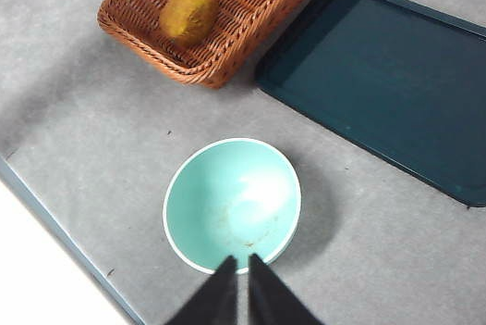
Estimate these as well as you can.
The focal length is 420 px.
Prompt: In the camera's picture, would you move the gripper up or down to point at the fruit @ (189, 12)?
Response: up

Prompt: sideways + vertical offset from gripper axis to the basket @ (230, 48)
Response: left by 1.1 cm, up by 3.4 cm

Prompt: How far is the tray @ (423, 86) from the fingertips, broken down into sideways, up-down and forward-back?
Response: right by 17.1 cm, up by 0.1 cm, forward by 29.1 cm

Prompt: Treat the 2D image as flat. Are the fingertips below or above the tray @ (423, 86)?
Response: below

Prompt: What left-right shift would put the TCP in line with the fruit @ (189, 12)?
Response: left by 5.6 cm

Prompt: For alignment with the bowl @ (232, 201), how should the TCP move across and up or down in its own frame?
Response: left by 0.9 cm, down by 10.5 cm

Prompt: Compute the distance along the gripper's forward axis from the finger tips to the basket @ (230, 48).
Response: 31.6 cm

